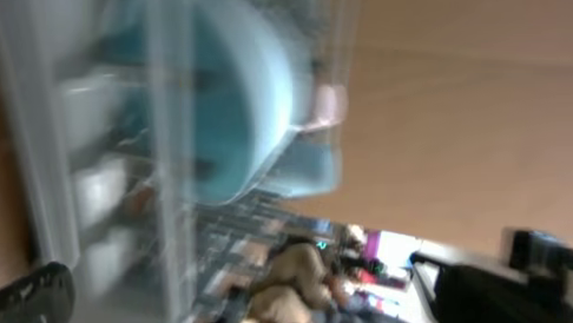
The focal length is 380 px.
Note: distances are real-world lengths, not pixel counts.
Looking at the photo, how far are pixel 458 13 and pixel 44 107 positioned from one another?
710 millimetres

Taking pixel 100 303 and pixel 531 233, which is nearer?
pixel 100 303

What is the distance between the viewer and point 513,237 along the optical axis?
0.424m

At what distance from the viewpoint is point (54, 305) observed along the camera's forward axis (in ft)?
0.278

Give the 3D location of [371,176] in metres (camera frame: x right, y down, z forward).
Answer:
(0.184, 0.032, 0.854)

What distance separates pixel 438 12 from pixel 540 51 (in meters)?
0.182

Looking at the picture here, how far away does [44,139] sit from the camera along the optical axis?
0.568 ft

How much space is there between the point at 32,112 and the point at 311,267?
6.522ft

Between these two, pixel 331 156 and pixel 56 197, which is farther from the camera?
pixel 331 156

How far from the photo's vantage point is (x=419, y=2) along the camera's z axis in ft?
2.302

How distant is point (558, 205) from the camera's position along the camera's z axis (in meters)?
0.767

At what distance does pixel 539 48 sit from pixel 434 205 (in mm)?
350

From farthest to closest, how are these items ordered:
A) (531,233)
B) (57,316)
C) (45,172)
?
(531,233) > (45,172) > (57,316)

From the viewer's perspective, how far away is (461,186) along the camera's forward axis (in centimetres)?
80.8

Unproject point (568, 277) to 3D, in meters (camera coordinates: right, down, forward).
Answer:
(0.255, 0.105, 0.369)

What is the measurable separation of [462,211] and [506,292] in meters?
0.816

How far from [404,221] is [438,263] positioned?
1.569ft

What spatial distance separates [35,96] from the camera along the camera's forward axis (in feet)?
0.531

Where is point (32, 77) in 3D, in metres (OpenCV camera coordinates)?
(-0.114, -0.038, 0.161)

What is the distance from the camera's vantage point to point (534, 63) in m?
0.688

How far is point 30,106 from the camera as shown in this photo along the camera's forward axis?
0.550 feet

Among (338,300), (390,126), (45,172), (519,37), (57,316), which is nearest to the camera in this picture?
(57,316)

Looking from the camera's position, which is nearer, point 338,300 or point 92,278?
point 92,278
